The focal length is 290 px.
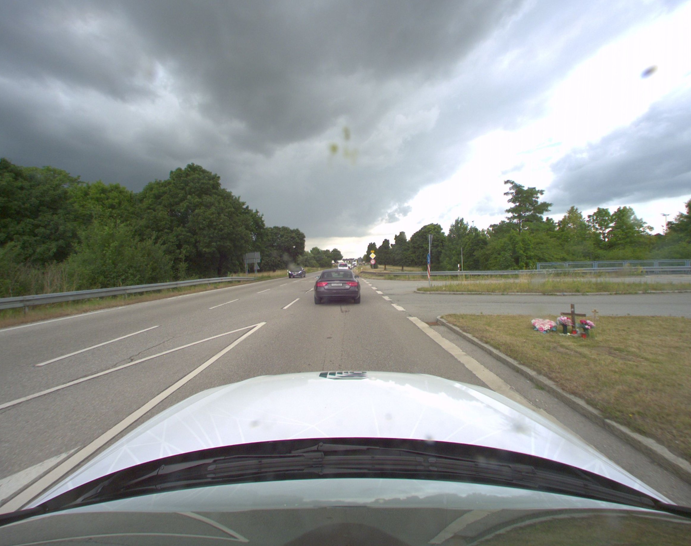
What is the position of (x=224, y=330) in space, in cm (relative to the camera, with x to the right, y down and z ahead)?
(-290, 136, 692)

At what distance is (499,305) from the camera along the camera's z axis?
411 inches

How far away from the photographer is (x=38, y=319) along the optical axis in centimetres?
848

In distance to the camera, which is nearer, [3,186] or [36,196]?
[3,186]

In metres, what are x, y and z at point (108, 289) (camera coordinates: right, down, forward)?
(-9.74, 0.64, 11.69)

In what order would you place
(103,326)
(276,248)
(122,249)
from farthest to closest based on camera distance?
(276,248) → (122,249) → (103,326)

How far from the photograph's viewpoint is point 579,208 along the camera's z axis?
167 ft

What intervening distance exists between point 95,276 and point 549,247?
33322 mm

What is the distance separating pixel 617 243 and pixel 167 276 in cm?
5143

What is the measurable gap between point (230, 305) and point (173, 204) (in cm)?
2068

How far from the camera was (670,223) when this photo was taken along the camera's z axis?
34.9 metres

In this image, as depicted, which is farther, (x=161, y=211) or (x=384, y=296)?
(x=161, y=211)

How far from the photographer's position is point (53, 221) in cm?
2043

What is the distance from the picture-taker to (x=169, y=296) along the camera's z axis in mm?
14989

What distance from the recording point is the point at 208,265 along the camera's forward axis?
29.9 m

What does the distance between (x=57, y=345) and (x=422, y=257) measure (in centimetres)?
5641

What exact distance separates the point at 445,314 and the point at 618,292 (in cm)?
1142

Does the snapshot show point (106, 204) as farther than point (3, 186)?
Yes

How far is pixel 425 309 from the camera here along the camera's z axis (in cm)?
985

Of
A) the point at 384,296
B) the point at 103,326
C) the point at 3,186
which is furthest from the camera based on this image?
the point at 3,186

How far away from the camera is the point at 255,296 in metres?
14.9

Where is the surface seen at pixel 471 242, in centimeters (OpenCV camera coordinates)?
(1673, -402, 3896)

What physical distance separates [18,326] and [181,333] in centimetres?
512
